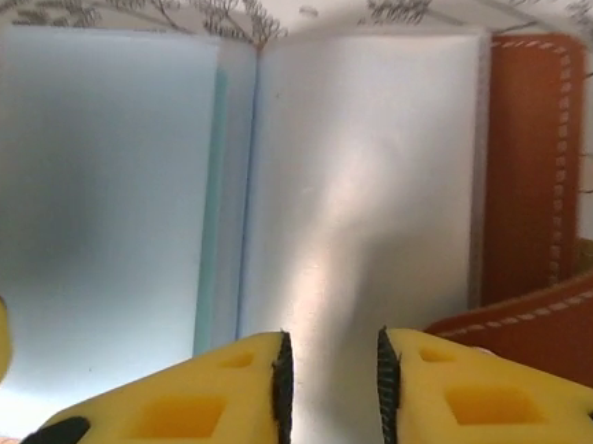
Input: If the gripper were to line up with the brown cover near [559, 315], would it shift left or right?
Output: right
